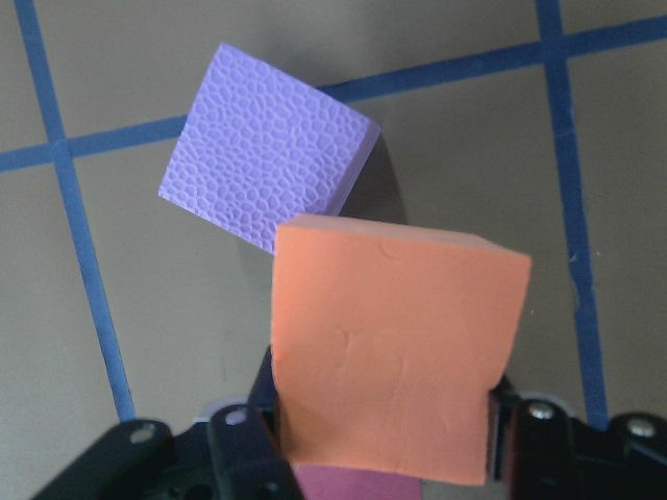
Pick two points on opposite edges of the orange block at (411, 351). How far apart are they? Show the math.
Actual span ≈ 6.2 cm
Opposite edges: (271, 335), (507, 363)
Span in pixels = √((507 - 271)² + (363 - 335)²) = 238 px
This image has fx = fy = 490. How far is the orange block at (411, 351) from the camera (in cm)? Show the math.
Depth = focal length × actual span / span in pixels = 490 × 6.2 / 238 = 12.8 cm
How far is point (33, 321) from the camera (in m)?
0.260
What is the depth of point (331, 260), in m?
0.125
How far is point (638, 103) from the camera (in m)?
0.216
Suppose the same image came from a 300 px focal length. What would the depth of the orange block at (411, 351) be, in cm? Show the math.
Depth = focal length × actual span / span in pixels = 300 × 6.2 / 238 = 7.8 cm
